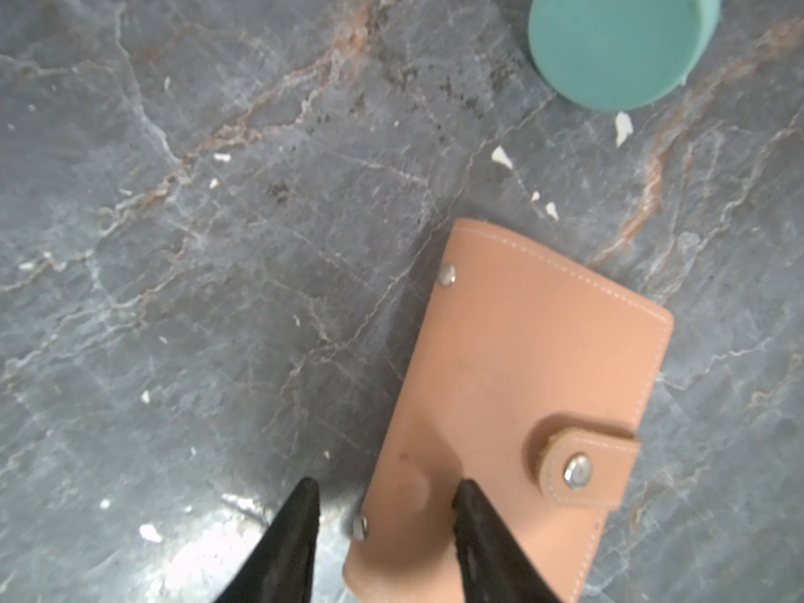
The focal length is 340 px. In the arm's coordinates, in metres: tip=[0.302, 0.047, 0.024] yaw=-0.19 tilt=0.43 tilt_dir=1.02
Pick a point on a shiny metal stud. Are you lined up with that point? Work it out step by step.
Shiny metal stud: at (365, 530)
Going straight down, the gripper lands at: (385, 493)
Error right in the image ≈ -0.006 m
Error up in the image ≈ -0.011 m
Image right, in the arm's axes = (cos(yaw), sin(yaw)) = (cos(-0.19), sin(-0.19)) = (0.982, -0.189)
Image up, in the arm's axes = (-sin(yaw), cos(yaw)) = (0.189, 0.982)
Move = error right · image right + error up · image up = -0.006 · (0.982, -0.189) + (-0.011) · (0.189, 0.982) = (-0.008, -0.010) m
Goal = tip + move = (0.302, 0.047) + (-0.008, -0.010) = (0.294, 0.037) m
Distance to move = √((-0.008)² + (-0.010)²) = 0.013 m
Lined up (within 0.02 m)? 0.013 < 0.02, so yes
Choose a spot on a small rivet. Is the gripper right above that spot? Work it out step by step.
Small rivet: at (579, 468)
Going straight down, the gripper lands at: (385, 493)
Error right in the image ≈ 0.054 m
Error up in the image ≈ 0.006 m
Image right, in the arm's axes = (cos(yaw), sin(yaw)) = (cos(-0.19), sin(-0.19)) = (0.982, -0.189)
Image up, in the arm's axes = (-sin(yaw), cos(yaw)) = (0.189, 0.982)
Move = error right · image right + error up · image up = 0.054 · (0.982, -0.189) + 0.006 · (0.189, 0.982) = (0.054, -0.004) m
Goal = tip + move = (0.302, 0.047) + (0.054, -0.004) = (0.356, 0.043) m
Distance to move = √(0.054² + (-0.004)²) = 0.054 m
Lined up (within 0.02 m)? 0.054 ≥ 0.02, so no
